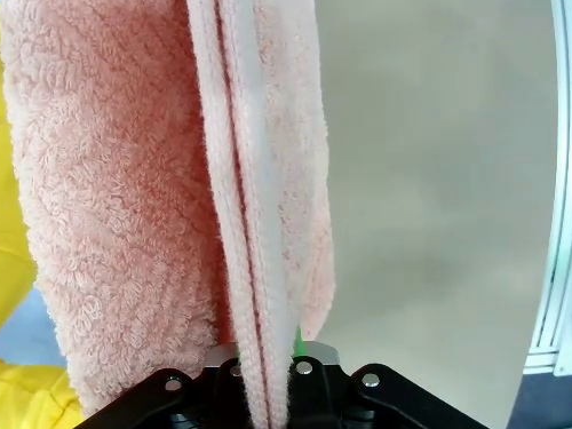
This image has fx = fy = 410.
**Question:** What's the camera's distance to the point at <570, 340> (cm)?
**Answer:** 61.7

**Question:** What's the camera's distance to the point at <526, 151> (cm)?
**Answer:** 43.9

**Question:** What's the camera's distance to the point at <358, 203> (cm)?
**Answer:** 49.5

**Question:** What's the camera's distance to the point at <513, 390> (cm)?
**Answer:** 52.3

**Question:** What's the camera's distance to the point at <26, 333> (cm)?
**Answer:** 188.5

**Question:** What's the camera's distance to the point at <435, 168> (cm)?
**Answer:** 46.7

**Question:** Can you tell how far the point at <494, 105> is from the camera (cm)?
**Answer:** 43.4

